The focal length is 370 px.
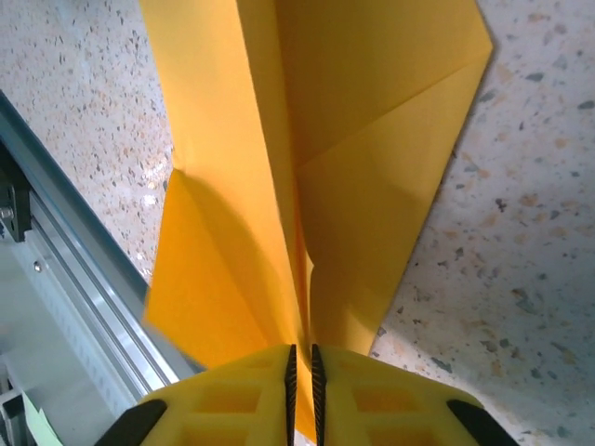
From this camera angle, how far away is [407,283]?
9.5cm

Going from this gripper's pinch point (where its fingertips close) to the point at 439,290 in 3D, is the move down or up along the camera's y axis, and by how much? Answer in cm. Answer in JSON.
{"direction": "up", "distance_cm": 1.9}

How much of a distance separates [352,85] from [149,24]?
9.0 cm

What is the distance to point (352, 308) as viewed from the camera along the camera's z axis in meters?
0.106

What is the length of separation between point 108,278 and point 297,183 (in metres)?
0.177

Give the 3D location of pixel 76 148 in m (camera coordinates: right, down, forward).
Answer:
(-0.126, -0.045, 0.204)

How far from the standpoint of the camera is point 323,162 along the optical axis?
0.322 ft

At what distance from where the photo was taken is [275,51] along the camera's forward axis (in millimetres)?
98

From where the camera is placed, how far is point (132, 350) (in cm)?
23.1

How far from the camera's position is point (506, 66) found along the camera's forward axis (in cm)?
6.9

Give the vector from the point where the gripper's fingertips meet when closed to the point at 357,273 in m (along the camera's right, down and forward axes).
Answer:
(0.015, -0.022, 0.009)

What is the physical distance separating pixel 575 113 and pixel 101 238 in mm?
231

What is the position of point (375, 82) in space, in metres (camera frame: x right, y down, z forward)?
(0.018, -0.034, 0.084)

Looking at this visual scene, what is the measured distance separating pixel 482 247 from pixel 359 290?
0.116 ft

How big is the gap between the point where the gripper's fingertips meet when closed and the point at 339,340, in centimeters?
2.2

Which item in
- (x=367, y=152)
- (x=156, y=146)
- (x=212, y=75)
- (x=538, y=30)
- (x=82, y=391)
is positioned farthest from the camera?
(x=82, y=391)

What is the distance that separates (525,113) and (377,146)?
0.031 meters

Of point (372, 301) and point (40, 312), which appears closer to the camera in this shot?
point (372, 301)

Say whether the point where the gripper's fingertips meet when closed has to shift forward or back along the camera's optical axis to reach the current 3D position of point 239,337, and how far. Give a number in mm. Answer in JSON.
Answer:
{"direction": "forward", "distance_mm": 35}

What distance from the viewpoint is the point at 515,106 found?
7.0cm

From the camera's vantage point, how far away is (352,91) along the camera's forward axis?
0.289ft

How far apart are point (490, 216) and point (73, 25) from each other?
19.6 centimetres

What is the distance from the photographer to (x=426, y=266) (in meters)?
0.091

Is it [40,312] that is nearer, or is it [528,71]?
[528,71]

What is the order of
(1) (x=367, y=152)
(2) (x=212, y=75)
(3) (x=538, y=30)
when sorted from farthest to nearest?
(2) (x=212, y=75), (1) (x=367, y=152), (3) (x=538, y=30)

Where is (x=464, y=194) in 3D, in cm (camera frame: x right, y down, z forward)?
(3.7, -0.7, 8.1)
